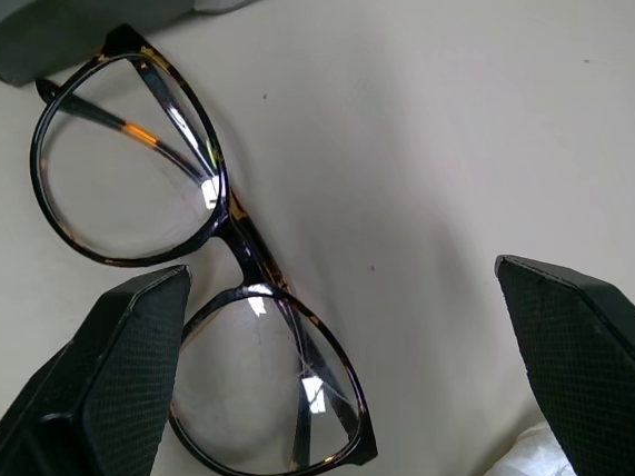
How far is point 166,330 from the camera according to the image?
83 millimetres

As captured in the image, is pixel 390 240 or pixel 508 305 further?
pixel 390 240

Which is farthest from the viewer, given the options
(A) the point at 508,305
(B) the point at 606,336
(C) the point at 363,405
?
(C) the point at 363,405

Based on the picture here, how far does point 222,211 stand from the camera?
132 mm

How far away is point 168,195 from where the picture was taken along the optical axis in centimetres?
12.5

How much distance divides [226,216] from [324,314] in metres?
0.043

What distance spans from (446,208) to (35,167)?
13.6cm

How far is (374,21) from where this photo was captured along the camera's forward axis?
17.0 centimetres

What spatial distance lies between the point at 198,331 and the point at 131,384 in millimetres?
56

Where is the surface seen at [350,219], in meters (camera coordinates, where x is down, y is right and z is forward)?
(-0.006, 0.012, 0.151)

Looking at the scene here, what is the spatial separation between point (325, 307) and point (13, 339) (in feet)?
0.281

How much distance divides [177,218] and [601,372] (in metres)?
0.105

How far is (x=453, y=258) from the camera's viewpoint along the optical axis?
0.165m

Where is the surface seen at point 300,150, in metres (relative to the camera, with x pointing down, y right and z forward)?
(-0.029, -0.005, 0.148)

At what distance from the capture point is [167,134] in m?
0.128

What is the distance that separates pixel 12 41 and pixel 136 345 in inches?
3.30

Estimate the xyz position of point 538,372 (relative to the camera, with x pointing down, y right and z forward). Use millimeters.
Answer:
(26, 43, 87)

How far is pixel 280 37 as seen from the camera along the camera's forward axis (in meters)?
0.152

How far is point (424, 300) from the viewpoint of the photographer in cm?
15.6

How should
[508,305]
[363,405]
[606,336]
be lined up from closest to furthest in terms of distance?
1. [606,336]
2. [508,305]
3. [363,405]

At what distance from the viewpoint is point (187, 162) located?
0.129 meters
